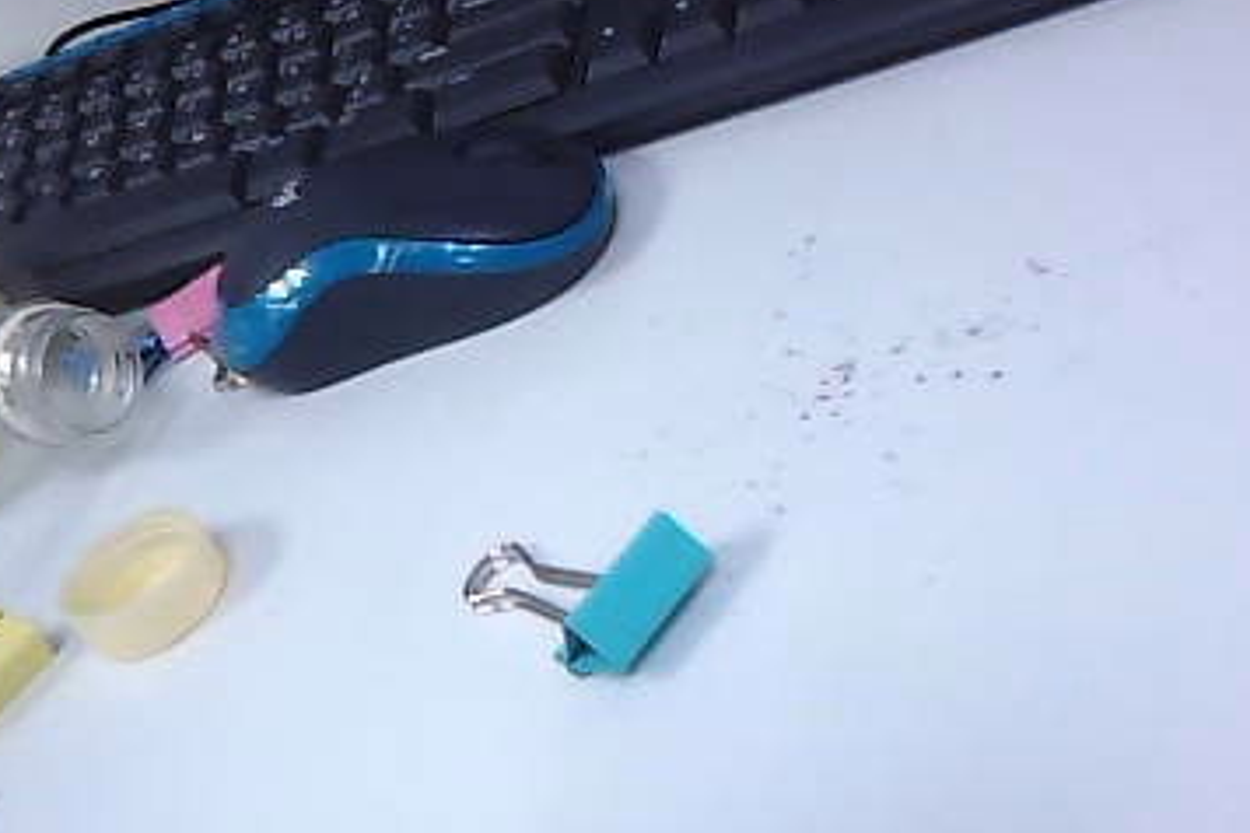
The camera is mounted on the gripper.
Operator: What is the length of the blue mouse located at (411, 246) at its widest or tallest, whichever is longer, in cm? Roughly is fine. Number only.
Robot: 9
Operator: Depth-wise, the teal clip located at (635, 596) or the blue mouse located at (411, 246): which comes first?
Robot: teal clip
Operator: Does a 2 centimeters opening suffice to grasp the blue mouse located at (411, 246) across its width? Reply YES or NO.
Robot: NO
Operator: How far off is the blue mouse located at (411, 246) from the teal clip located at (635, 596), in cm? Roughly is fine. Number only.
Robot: 12
